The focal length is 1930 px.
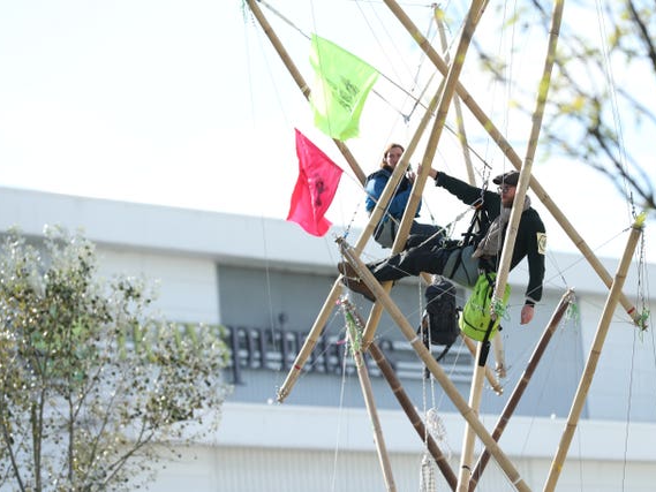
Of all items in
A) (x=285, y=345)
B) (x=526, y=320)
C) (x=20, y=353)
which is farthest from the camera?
(x=285, y=345)

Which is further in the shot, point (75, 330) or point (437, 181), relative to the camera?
point (75, 330)

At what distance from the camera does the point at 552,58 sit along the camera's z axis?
10.1 meters

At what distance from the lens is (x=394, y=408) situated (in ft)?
132

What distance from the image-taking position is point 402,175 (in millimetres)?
15535

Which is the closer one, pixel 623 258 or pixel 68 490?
pixel 623 258

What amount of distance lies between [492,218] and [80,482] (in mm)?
11722

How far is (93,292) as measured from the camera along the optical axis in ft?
88.3

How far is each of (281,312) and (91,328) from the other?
1281 cm

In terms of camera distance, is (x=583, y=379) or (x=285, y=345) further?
(x=285, y=345)

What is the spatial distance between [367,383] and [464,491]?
202 centimetres

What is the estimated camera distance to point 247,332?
1491 inches

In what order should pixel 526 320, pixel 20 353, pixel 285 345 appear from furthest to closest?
pixel 285 345 → pixel 20 353 → pixel 526 320

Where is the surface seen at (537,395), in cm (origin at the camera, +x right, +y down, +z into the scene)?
(453, 324, 4174)

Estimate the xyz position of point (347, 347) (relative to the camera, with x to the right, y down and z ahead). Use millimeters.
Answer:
(168, 871, 16595)

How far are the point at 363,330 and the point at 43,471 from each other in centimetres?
1461

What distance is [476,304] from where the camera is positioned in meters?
15.0

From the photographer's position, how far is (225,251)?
37365mm

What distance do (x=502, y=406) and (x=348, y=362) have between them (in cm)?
409

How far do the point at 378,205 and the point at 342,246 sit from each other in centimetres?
84

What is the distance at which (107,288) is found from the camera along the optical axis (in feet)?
114

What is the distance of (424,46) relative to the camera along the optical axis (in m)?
15.7

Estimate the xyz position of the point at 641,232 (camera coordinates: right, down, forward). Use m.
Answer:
(2.40, -0.11, 14.79)
